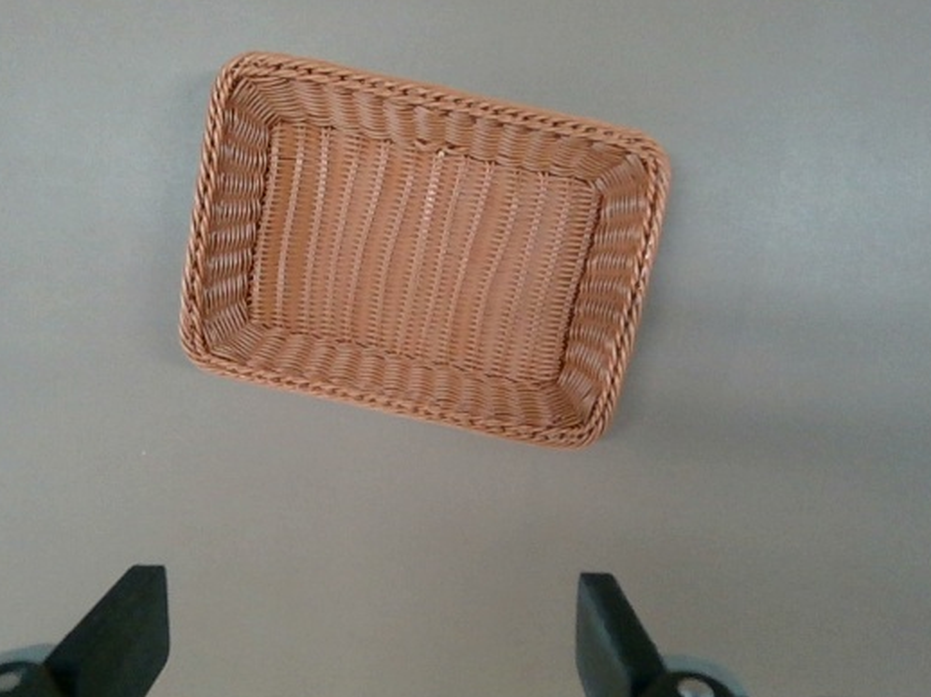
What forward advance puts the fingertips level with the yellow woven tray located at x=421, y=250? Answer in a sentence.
Projected onto the approach axis, the distance from the fingertips to the yellow woven tray located at x=421, y=250 comes to 42.8 cm.
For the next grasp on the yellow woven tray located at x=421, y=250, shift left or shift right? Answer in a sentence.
With the gripper as reference, the yellow woven tray located at x=421, y=250 sits to the right.
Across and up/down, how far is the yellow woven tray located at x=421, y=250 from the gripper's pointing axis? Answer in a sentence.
To line the gripper up with the yellow woven tray located at x=421, y=250 in its own frame, it should move 1.3 cm right and 10.6 cm up.
